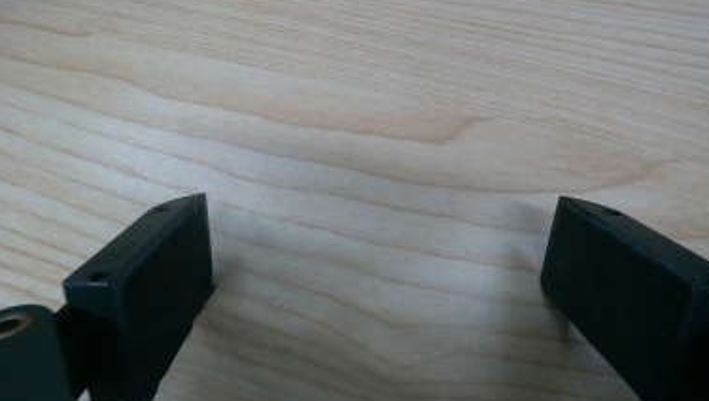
The camera sees pixel (293, 314) at a depth of 9.6 cm.
The estimated depth of pixel (382, 87) from the camera is 12.9 cm.
The distance from the camera to pixel (231, 184) is 11.2 cm.
